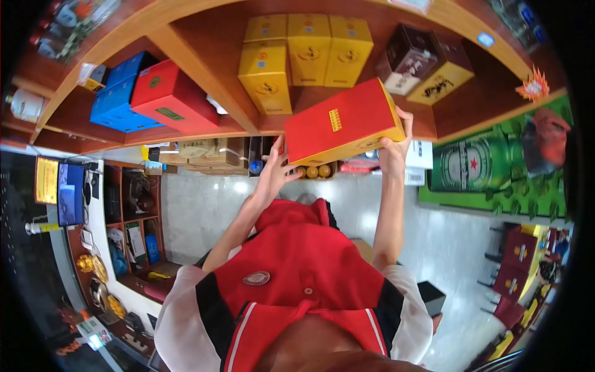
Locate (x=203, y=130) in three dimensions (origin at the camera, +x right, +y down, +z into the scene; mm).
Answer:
(-273, -144, 559)

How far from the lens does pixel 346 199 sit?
1609 mm

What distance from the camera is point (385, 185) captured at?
39.3cm

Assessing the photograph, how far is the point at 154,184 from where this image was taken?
1.520 meters

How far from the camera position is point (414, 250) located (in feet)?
4.440

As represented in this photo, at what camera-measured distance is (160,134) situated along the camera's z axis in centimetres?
62.6

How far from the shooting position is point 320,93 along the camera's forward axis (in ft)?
1.882

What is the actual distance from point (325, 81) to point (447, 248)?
211.8 centimetres

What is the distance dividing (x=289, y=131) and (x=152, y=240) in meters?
1.903

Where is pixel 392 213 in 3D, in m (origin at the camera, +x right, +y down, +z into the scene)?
(0.244, 0.091, 0.391)

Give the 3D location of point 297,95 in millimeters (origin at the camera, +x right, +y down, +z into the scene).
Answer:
(31, -253, 567)

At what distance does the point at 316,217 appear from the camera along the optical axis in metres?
0.576

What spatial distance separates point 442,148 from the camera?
1.036m

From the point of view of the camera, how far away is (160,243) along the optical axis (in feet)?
5.070
